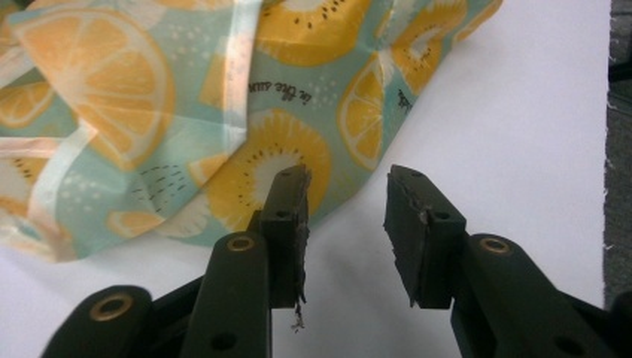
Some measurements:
Farther one, the spot at pixel x=38, y=48 or the spot at pixel x=422, y=336? -> the spot at pixel x=422, y=336
Looking at this photo, what's the depth of the bag located at x=246, y=142, in inches? Roughly is fine. -> approximately 4 in
Distance from the spot at pixel x=422, y=336 to the spot at pixel x=122, y=99, in inches? Roughly is fine. -> approximately 5 in
Is the spot at pixel x=46, y=209 further away from the camera than the spot at pixel x=318, y=290? Yes or no? -> no
depth of the spot at pixel x=257, y=154
Report lengths in inches. Roughly is fine. -> approximately 4 in
For this image, determine the depth of the spot at pixel x=291, y=30. Report lengths in inches. Roughly is fine. -> approximately 4 in
